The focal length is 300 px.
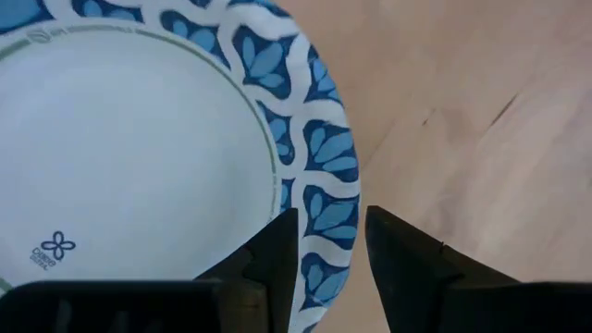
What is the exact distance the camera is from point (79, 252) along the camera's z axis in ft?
0.401

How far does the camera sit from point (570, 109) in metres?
0.197

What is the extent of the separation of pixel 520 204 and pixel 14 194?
0.269 meters

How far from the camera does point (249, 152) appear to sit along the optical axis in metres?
0.135

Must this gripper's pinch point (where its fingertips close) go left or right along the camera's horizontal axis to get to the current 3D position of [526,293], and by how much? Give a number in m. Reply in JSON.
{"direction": "right", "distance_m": 0.017}

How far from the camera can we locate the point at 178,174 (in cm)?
13.2

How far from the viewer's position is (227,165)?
0.136m

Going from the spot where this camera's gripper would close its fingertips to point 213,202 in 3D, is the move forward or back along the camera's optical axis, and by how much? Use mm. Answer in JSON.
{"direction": "forward", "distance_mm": 27}

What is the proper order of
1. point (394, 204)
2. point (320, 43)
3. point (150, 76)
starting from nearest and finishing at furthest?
point (150, 76) → point (320, 43) → point (394, 204)

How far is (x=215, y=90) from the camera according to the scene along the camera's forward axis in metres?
0.127

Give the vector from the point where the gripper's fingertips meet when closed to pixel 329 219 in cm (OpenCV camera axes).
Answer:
(0.2, 0.1, 1.0)

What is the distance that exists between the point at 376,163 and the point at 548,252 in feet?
0.500

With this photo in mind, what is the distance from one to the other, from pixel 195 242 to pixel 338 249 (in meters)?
0.065

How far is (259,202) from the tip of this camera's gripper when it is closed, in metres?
0.042

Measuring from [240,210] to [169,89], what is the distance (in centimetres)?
6.1

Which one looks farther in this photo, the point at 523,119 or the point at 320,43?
the point at 523,119

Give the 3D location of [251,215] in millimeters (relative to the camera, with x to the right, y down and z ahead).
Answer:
(-22, 21, 140)

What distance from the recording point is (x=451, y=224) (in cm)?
18.2

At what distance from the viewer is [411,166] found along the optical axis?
0.557 feet

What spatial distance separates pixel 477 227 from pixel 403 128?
8.4 centimetres

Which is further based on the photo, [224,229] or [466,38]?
[466,38]

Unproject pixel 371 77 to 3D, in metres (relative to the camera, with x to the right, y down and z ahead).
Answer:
(0.038, -0.048, 0.157)

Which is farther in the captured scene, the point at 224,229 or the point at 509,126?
the point at 509,126

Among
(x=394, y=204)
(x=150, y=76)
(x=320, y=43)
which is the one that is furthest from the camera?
(x=394, y=204)

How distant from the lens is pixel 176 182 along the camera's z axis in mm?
132

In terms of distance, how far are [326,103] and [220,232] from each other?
0.251 ft

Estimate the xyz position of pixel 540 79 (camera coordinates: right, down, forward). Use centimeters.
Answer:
(15.3, -5.7, 18.7)
